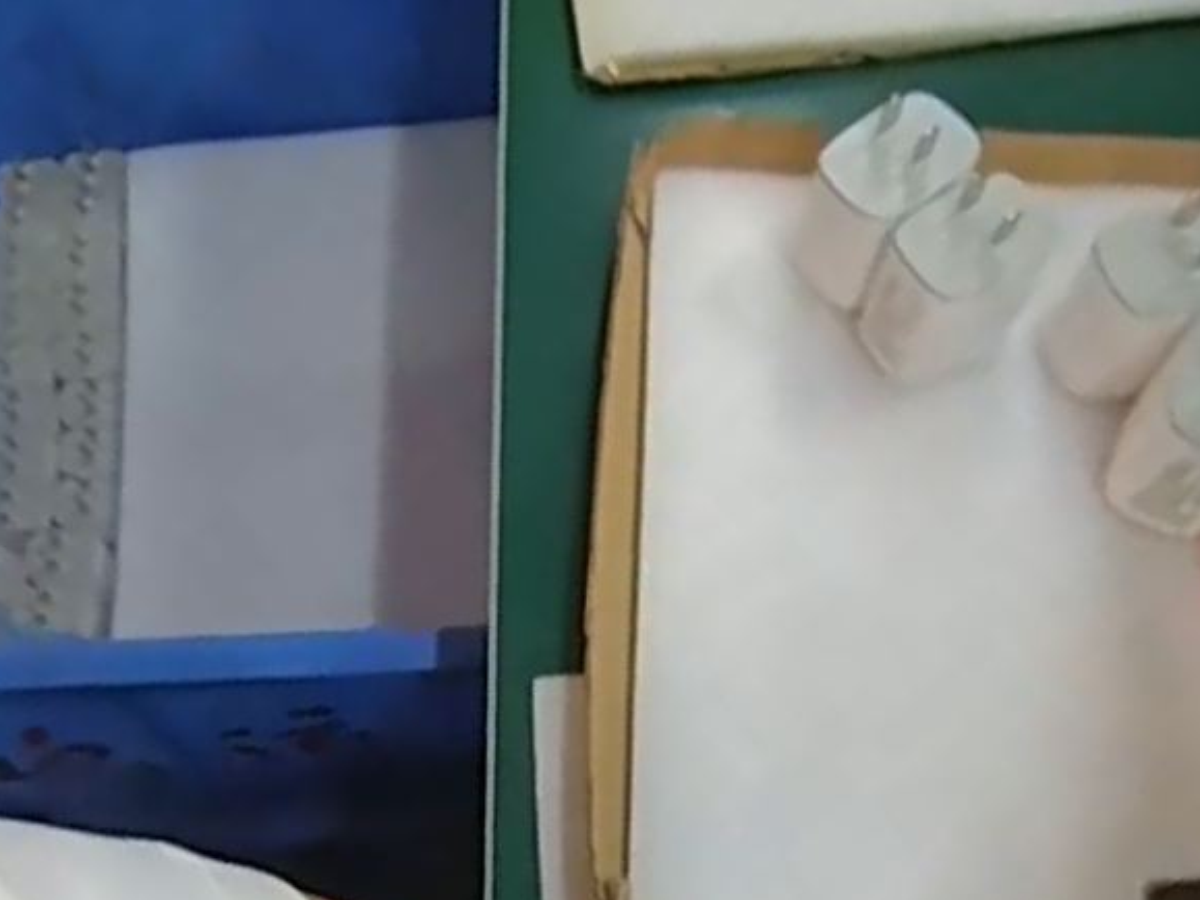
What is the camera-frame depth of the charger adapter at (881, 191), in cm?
39.5
